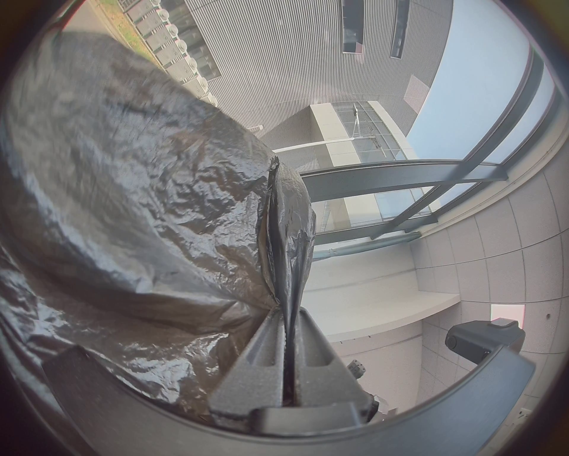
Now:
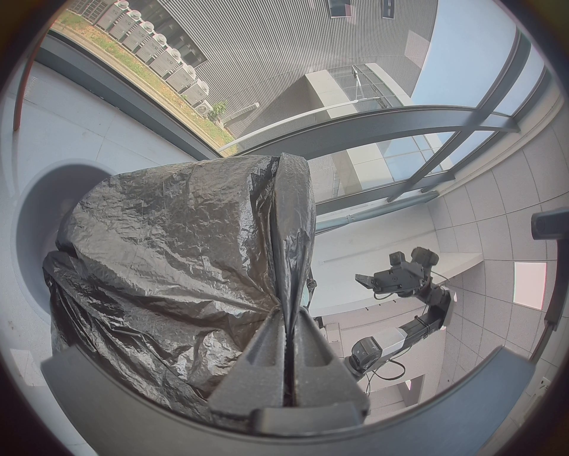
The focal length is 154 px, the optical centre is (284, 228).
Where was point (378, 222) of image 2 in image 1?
[360, 257]
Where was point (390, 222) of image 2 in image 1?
[371, 259]
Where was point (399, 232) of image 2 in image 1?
[379, 269]
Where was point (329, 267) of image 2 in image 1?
[308, 297]
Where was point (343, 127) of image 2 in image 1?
[325, 179]
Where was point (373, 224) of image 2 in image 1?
[354, 260]
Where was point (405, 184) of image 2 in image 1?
[388, 225]
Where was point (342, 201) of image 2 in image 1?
[329, 235]
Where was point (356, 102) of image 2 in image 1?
[353, 140]
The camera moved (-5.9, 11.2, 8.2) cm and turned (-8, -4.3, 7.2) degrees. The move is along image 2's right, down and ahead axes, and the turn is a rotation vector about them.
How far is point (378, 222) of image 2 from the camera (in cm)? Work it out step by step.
Same point in image 1: (360, 257)
Lens distortion: too large to triangulate
Estimated depth ≈ 274.1 cm
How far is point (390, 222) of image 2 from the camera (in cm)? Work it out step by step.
Same point in image 1: (371, 259)
Lens distortion: too large to triangulate
Estimated depth ≈ 267.3 cm
